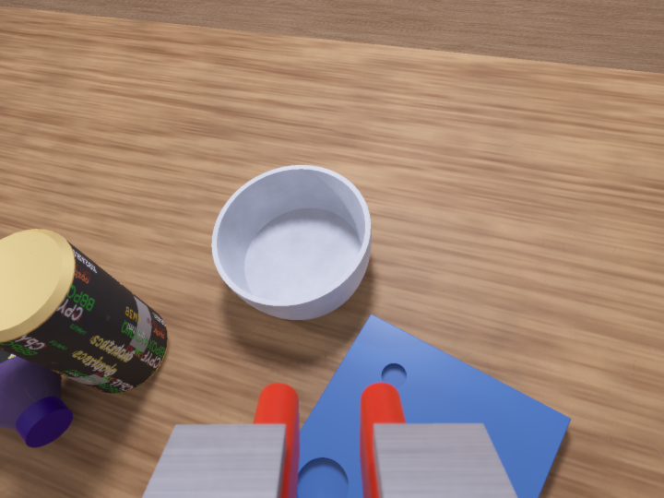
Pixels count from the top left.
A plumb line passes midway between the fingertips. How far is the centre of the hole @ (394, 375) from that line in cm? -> 6
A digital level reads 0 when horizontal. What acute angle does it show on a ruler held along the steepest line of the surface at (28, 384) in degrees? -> 45
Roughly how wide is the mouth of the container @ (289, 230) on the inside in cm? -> 10
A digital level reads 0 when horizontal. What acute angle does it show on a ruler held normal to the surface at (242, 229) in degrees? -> 11
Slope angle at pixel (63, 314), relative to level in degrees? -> 90
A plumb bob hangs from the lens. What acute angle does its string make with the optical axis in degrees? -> 30
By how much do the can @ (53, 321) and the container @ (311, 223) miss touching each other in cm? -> 6
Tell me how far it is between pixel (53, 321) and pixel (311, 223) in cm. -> 19
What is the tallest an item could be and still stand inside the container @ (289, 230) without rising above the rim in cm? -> 4
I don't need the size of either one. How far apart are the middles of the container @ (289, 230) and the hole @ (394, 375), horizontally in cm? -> 11
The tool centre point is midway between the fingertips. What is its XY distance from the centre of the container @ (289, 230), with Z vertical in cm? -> 17
